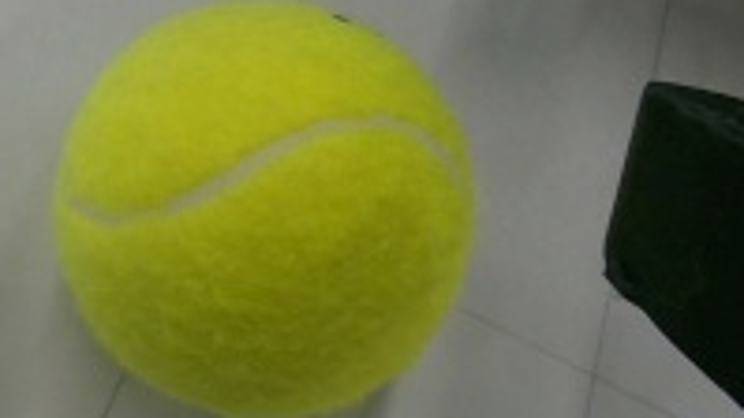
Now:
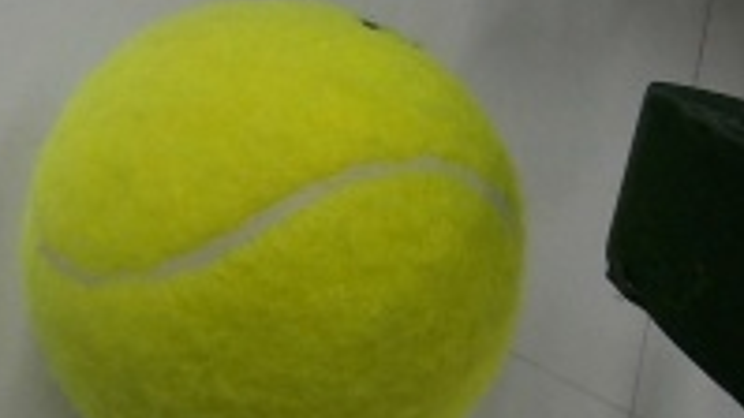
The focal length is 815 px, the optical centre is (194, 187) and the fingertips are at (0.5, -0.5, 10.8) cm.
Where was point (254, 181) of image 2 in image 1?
[242, 134]
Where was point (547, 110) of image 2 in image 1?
[516, 109]
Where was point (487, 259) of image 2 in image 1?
[435, 200]
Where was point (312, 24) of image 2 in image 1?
[292, 16]
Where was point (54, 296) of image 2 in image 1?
[83, 237]
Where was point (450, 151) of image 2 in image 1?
[403, 113]
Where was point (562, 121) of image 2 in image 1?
[530, 119]
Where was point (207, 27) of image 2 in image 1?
[207, 20]
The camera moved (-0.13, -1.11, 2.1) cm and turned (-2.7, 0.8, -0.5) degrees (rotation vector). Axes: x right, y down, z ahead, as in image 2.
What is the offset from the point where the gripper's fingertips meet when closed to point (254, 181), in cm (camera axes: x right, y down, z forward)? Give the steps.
In image 1: (242, 134)
Lens distortion: small
With the camera's turn undone = (242, 134) rotated by (2.7, -0.8, 0.5) degrees = (231, 96)
Shift in y = 96 − 181 = -85 px
Pixels from centre = 96 − 187 = -91 px
Depth = (focal length × move down − pixels from centre × move ahead) / shift = (815 × (-1.11) − (-91) × 2.1) / (-85) = (-904.65 − (-191.1)) / (-85) = -713.55 / (-85) = 8.4 cm
Right of the camera = (x − centre x) × depth / focal length = (254 − 194) × 8.4 / 815 = 0.6 cm
Down from the camera = (y − centre y) × depth / focal length = (181 − 187) × 8.4 / 815 = -0.1 cm
Offset = (right, down, depth) − fingertips = (0.6, -0.1, 8.4) − (0.5, -0.5, 10.8) = (0.1, 0.4, -2.4) cm
If I closed now, would that point be between the fingertips? yes
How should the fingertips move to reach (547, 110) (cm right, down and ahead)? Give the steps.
In image 1: (516, 109)
Lens distortion: small
With the camera's turn undone = (516, 109) rotated by (2.7, -0.8, 0.5) degrees = (505, 73)
Shift in x = 505 − 547 = -42 px
Pixels from centre = 505 − 194 = 311 px
Depth = (focal length × move right − pixels from centre × move ahead) / shift = (815 × (-0.13) − 311 × 2.1) / (-42) = (-105.95 − 653.1) / (-42) = -759.05 / (-42) = 18.1 cm
Right of the camera = (x − centre x) × depth / focal length = (547 − 194) × 18.1 / 815 = 7.8 cm
Down from the camera = (y − centre y) × depth / focal length = (110 − 187) × 18.1 / 815 = -1.7 cm
Offset = (right, down, depth) − fingertips = (7.8, -1.7, 18.1) − (0.5, -0.5, 10.8) = (7.3, -1.2, 7.3) cm
If I closed now, would that point be between the fingertips? no
